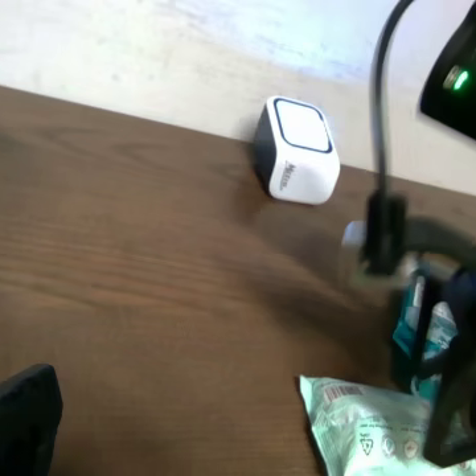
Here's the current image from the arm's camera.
The white barcode scanner is on the left or the right of the end effector? Going by the photo, right.
Still short of the white barcode scanner after the jaws advance 20 cm straight ahead? (Y/N) Y
